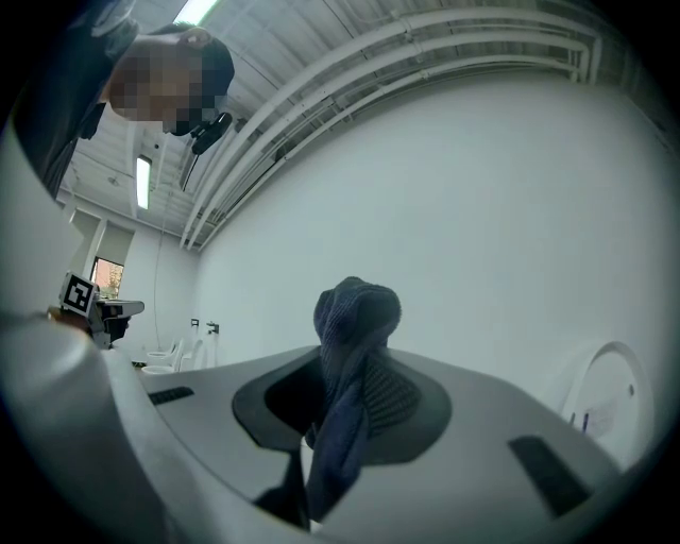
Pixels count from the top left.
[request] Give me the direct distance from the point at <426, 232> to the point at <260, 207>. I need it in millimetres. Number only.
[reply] 1414
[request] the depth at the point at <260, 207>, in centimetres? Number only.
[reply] 134.0
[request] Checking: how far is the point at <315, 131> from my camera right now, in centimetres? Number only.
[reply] 97.1
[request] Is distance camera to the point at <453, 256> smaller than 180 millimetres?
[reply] no
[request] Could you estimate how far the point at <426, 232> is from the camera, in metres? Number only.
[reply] 0.527
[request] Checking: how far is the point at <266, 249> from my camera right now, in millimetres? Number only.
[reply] 1082
